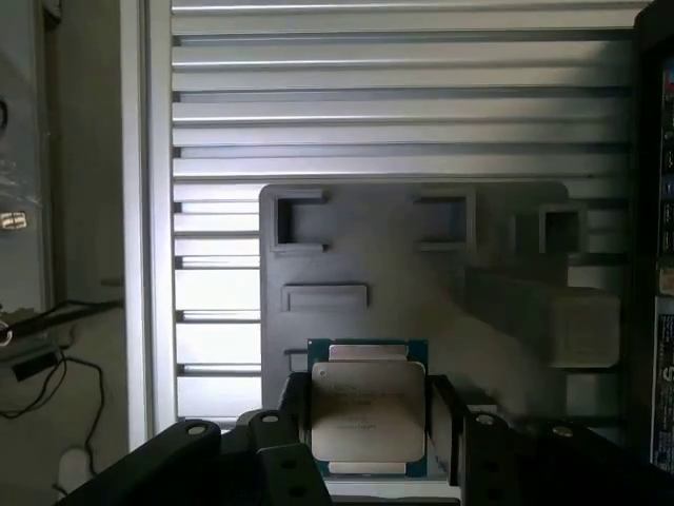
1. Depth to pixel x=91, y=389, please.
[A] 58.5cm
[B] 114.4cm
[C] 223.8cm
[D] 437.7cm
[B] 114.4cm
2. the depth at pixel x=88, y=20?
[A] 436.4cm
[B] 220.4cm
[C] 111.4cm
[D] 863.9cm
[C] 111.4cm
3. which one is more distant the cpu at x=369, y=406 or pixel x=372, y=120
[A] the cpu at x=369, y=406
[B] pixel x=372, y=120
[B] pixel x=372, y=120
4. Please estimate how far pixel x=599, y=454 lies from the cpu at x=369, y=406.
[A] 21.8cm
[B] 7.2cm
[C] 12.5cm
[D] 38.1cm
[B] 7.2cm
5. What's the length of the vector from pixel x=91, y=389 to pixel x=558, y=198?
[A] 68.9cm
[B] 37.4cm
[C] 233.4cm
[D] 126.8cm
[D] 126.8cm
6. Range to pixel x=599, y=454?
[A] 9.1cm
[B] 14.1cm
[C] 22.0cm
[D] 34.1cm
[A] 9.1cm
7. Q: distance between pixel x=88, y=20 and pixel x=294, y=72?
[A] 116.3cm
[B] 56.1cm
[A] 116.3cm
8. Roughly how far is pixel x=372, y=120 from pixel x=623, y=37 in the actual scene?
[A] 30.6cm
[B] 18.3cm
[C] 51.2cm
[B] 18.3cm
